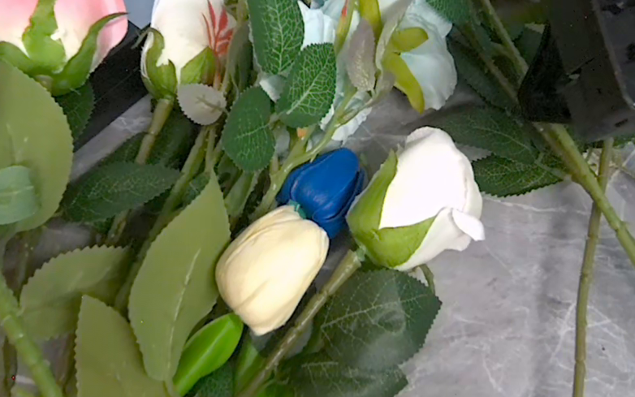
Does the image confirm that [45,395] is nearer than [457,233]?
Yes

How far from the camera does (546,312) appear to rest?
0.790ft

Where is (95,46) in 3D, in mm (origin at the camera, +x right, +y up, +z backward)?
(-96, 62, -243)

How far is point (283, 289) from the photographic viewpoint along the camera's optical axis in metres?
0.20

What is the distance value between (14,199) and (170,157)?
0.07 meters

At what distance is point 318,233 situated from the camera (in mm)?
205

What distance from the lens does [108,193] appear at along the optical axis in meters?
0.23

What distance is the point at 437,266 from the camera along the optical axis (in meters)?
0.25

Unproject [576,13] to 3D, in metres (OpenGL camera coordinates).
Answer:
(0.084, 0.056, -0.169)

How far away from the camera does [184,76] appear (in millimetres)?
259

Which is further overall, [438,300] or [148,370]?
[438,300]

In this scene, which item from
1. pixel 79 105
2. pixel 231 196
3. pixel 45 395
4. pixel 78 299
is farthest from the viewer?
pixel 79 105

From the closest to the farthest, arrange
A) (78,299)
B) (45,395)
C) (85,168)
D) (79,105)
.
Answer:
(45,395) → (78,299) → (79,105) → (85,168)

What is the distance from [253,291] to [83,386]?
6.2 cm

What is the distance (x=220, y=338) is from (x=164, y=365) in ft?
0.07

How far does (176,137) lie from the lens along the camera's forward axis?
0.857 ft

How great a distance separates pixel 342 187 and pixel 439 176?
46 mm

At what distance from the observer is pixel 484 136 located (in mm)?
253

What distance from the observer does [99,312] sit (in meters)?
0.19

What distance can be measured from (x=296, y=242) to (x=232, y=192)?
0.04 meters

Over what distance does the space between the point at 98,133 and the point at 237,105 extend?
0.11m

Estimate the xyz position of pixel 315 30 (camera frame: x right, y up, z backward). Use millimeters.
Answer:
(0, 69, -239)

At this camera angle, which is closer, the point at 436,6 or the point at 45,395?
the point at 45,395
